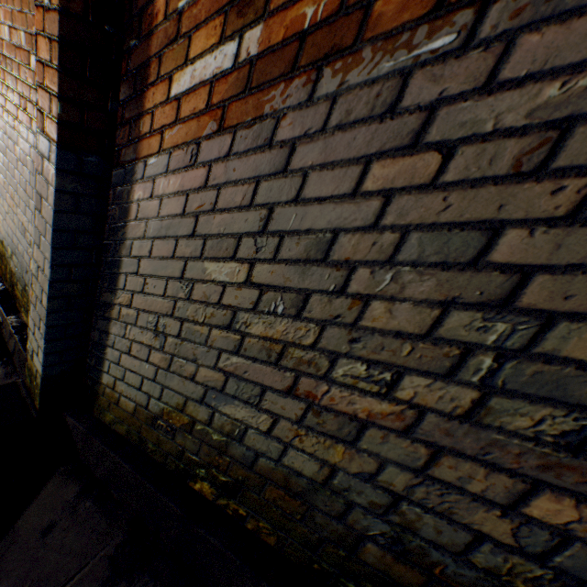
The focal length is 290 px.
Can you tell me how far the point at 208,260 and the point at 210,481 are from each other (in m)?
0.90

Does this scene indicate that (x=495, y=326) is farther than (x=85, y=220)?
No

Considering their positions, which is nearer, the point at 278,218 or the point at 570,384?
the point at 570,384

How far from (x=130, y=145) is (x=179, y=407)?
116 centimetres

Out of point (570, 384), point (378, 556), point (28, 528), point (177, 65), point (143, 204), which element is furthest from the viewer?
point (28, 528)

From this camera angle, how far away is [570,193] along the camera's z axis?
1.65 ft

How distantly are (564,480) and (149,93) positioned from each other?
5.48ft

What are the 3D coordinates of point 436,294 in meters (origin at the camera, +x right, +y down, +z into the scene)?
(0.31, 0.00, 0.64)

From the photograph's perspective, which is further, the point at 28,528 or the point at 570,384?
the point at 28,528

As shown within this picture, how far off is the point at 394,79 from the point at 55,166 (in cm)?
137

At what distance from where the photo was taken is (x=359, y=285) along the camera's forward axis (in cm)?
75

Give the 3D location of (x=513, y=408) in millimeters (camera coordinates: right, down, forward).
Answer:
(437, 229, 583)

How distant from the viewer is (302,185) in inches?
31.8

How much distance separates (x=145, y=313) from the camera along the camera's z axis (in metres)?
1.37

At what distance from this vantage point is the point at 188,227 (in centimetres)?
112

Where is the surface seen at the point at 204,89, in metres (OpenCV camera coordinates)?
(-0.29, -0.68, 0.97)

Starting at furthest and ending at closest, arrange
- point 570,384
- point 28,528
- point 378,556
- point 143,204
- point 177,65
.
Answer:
point 28,528
point 143,204
point 177,65
point 378,556
point 570,384

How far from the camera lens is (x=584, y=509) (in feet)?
1.76

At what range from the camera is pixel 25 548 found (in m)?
1.33

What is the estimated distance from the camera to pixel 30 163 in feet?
6.83

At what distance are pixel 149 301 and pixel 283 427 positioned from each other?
0.84m

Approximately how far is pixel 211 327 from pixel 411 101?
91cm

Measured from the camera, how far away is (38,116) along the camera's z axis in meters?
1.29
